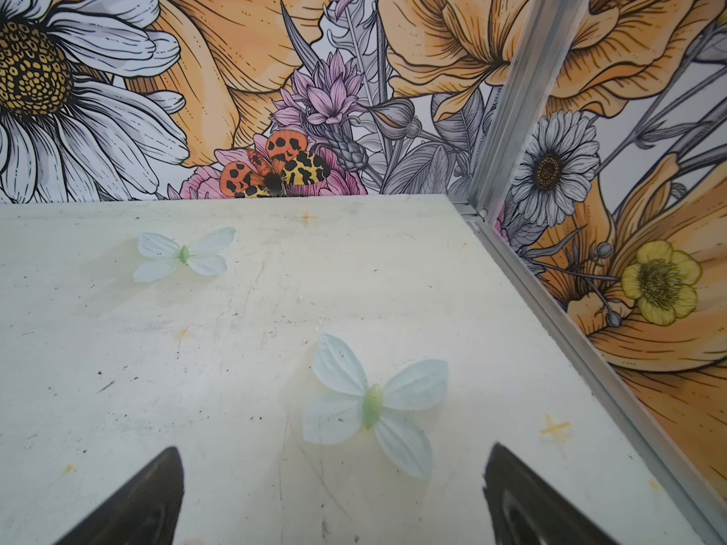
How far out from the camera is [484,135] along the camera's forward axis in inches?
17.73

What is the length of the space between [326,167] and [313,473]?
35.9cm

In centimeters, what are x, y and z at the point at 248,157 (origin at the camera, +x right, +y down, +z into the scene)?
(-15.6, -14.2, 40.1)

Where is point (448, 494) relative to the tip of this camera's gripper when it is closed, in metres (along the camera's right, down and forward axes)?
(0.059, 0.066, 0.085)

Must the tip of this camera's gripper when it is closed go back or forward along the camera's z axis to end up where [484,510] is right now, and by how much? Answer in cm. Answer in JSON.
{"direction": "forward", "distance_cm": 8.2}

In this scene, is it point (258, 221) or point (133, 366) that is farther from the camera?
point (258, 221)

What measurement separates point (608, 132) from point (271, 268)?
0.349 m

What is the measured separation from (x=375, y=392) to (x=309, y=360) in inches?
2.15

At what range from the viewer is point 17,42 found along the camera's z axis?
0.949 feet

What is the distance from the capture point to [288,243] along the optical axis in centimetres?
33.7

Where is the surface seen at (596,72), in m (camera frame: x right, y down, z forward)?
(0.227, -0.184, 0.336)

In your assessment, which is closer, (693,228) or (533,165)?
(693,228)

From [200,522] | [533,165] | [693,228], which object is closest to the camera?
[200,522]

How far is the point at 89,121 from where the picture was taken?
340 mm

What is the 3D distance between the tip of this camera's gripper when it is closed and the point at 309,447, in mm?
107

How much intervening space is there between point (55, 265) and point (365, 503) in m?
0.349

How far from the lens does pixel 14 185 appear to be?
36.0cm

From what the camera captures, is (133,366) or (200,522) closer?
(200,522)

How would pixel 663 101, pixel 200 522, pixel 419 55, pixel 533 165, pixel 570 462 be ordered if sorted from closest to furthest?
pixel 200 522, pixel 570 462, pixel 663 101, pixel 419 55, pixel 533 165

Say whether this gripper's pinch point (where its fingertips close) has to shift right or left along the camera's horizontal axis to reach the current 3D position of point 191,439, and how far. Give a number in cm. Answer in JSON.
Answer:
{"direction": "left", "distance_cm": 9.9}

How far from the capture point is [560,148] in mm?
376

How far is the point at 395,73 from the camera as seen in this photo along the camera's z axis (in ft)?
1.250

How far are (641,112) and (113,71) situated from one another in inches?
20.41

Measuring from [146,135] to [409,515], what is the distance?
17.86 inches

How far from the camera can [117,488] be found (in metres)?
0.154

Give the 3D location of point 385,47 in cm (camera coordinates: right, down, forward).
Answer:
(2.2, -23.8, 36.3)

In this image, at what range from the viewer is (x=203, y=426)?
18.4 cm
